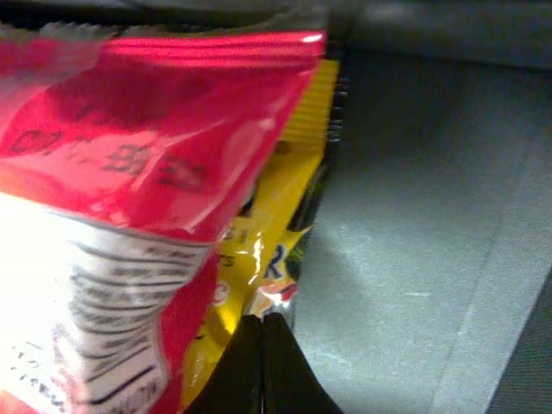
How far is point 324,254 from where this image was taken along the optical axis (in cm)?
12.8

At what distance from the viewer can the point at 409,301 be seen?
129 millimetres

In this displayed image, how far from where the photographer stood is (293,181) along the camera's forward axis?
0.10 metres

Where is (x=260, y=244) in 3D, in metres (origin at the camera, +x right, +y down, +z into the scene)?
(-0.004, 0.010, 0.101)

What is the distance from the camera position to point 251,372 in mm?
65

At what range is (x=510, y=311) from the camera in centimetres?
12.6

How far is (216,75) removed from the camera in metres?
0.08

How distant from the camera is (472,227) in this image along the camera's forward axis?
119 mm

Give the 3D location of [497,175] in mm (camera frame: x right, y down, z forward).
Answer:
(65, -9, 113)

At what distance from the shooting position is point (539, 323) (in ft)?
0.41

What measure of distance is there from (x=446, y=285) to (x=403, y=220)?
27 millimetres

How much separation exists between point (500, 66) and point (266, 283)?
0.288 feet

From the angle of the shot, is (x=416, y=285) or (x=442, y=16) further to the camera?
(x=416, y=285)

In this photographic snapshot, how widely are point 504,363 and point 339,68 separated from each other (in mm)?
115

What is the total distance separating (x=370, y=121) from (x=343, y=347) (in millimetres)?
82

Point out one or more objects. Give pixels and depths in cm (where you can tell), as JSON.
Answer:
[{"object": "container floor", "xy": [432, 265], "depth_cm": 12.4}, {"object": "red packet", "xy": [64, 173]}]

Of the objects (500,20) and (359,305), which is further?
(359,305)
